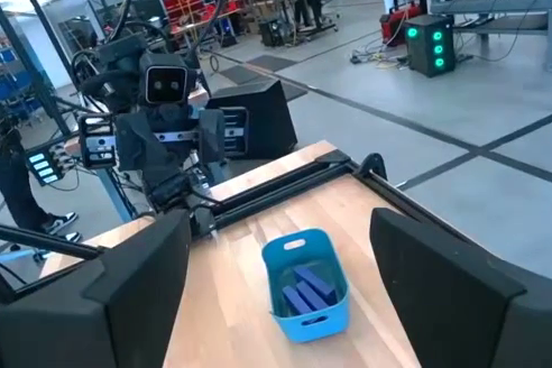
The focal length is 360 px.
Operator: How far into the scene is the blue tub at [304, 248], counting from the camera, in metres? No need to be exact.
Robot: 0.57 metres
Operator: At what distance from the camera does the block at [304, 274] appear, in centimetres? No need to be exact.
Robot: 53 centimetres
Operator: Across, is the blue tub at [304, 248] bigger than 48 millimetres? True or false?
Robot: true
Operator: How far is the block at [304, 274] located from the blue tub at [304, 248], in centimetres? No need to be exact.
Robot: 5 centimetres
